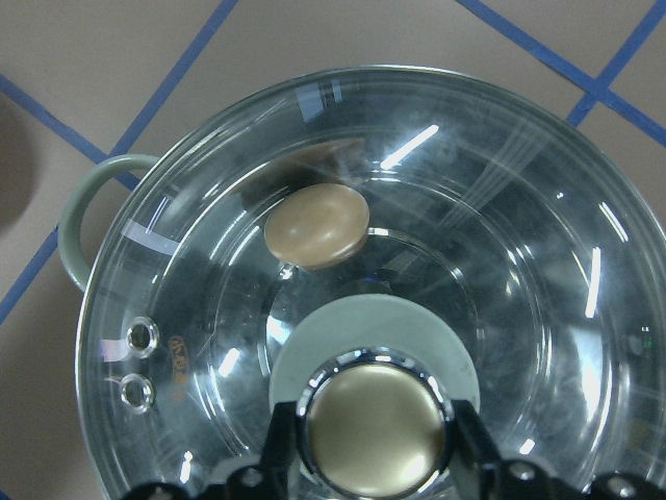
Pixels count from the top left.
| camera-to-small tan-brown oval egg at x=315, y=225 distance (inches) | 10 |
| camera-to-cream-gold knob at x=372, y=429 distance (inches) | 5 |
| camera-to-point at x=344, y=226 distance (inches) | 10 |
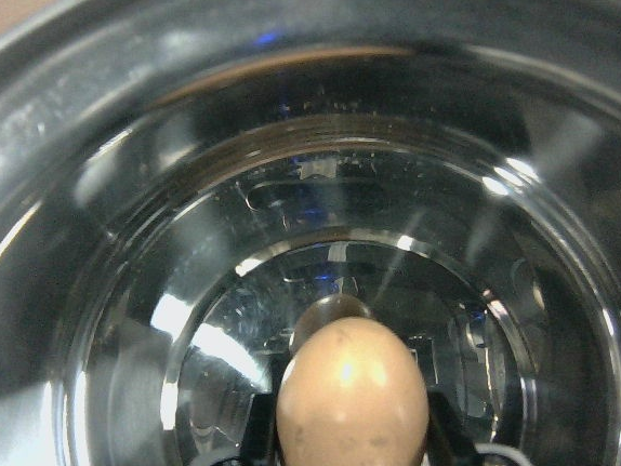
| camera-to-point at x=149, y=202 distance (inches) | 6 |
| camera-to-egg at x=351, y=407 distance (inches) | 5 |
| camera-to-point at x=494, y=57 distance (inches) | 4 |
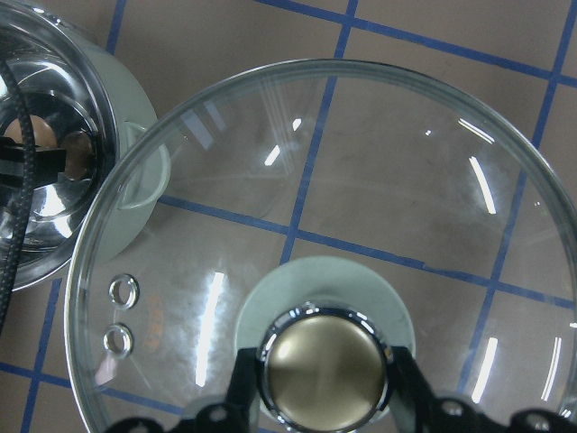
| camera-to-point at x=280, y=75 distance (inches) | 8 |
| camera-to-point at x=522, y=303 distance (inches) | 16 |
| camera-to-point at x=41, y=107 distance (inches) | 16 |
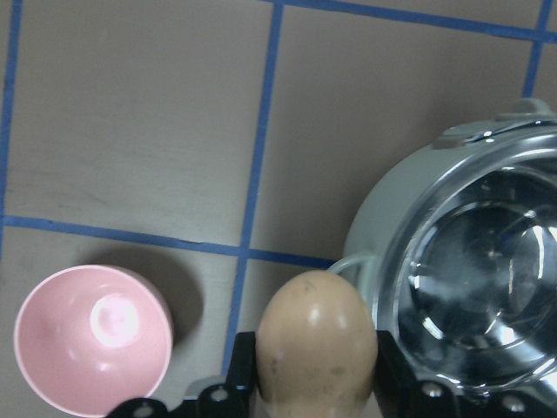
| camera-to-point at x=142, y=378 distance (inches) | 14 |
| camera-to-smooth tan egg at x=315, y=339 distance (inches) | 5 |
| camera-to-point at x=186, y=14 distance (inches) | 15 |
